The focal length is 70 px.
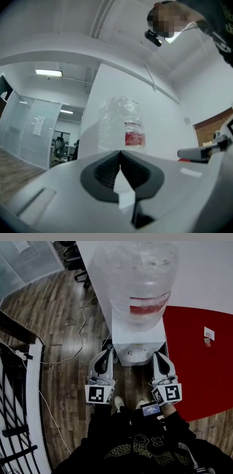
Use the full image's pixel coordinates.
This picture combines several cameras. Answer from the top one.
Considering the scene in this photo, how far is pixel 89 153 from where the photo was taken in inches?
15.91

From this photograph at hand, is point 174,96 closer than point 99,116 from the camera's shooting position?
No

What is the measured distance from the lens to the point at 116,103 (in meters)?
0.330

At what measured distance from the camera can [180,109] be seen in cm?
153.9

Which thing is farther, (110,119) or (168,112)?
(168,112)

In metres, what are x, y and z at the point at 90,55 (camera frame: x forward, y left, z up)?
(0.746, 0.366, 0.864)

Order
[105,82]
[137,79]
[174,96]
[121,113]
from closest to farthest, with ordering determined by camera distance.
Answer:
[121,113]
[105,82]
[137,79]
[174,96]

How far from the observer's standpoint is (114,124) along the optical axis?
0.292 metres

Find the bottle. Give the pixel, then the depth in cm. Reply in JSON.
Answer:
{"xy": [123, 125], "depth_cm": 28.2}

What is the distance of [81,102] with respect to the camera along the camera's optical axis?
7.995 ft

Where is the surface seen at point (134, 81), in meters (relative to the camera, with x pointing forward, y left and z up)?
(0.967, -0.281, 0.536)

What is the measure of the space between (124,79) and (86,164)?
0.994m

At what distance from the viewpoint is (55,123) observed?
1.807m

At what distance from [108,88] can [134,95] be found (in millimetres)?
334

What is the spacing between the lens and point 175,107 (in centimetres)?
139.1

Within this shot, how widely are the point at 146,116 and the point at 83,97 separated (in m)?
2.558

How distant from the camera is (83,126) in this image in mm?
460

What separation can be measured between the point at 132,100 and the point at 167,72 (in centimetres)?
263.5
